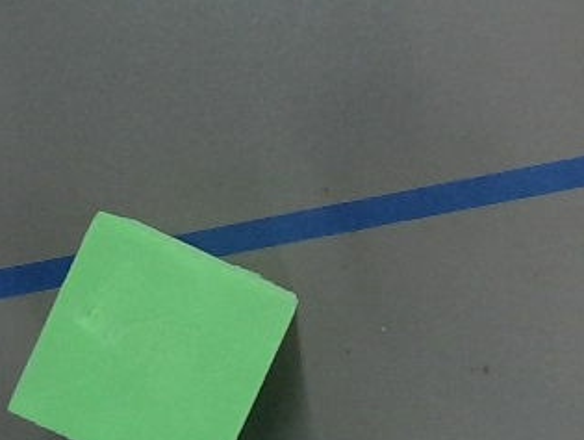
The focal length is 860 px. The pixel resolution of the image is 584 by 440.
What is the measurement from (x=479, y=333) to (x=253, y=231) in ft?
0.269

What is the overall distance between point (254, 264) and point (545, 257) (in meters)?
0.096

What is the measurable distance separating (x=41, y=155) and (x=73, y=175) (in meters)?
0.013

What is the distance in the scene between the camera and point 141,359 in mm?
223

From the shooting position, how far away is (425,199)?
0.284 meters

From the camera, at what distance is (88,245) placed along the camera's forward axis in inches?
8.84

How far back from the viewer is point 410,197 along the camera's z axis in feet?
0.933

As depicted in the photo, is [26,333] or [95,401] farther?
[26,333]

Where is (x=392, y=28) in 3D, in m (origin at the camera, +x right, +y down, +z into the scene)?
(0.033, -0.062, 0.286)

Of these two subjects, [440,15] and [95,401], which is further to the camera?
[440,15]

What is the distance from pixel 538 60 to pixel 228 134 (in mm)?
104

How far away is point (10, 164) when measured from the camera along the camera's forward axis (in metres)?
0.286

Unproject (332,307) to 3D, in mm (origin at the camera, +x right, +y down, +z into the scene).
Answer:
(13, 29, 283)

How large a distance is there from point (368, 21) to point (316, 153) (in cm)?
4.6

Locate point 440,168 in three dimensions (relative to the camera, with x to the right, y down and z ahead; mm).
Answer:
(49, -17, 285)

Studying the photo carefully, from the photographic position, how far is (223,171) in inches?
11.23

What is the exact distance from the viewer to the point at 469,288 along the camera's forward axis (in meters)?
0.283

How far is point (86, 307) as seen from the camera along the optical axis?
224mm

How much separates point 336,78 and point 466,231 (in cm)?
6.6

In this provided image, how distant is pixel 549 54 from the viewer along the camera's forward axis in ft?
0.938
